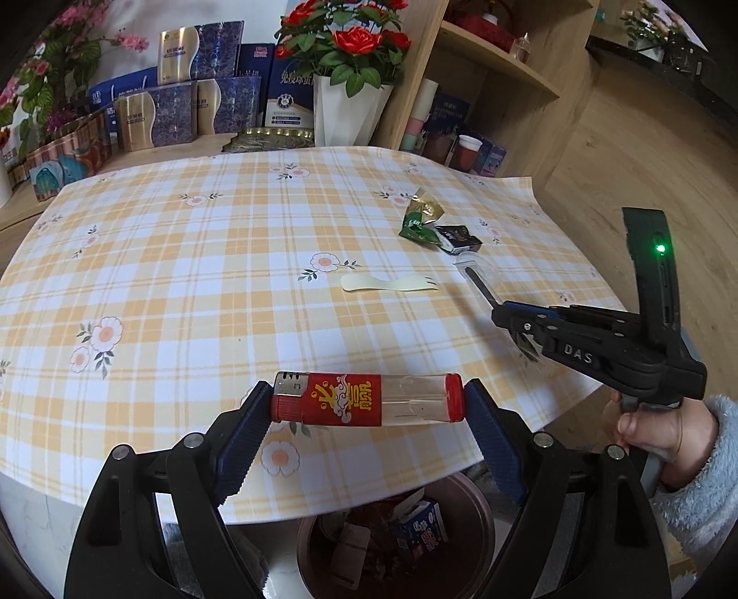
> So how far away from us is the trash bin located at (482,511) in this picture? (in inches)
11.7 inches.
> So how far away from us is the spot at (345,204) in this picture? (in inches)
15.4 inches.
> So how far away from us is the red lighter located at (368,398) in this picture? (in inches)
4.4 inches.
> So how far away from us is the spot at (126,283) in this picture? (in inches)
8.5 inches.
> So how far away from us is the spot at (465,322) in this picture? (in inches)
11.6 inches.
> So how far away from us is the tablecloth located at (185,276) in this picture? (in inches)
9.5 inches.
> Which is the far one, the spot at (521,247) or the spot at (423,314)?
The spot at (521,247).
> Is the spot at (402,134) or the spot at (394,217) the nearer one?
The spot at (394,217).
